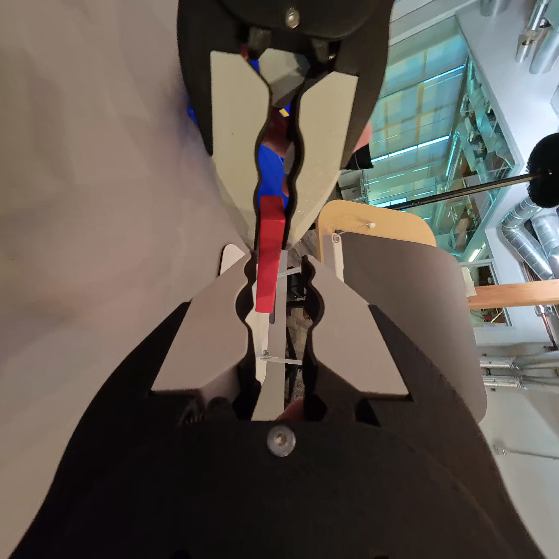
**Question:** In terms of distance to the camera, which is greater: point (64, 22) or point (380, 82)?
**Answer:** point (64, 22)

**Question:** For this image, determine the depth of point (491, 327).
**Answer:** ~312.8 cm

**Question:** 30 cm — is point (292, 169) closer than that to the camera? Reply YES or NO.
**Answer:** YES

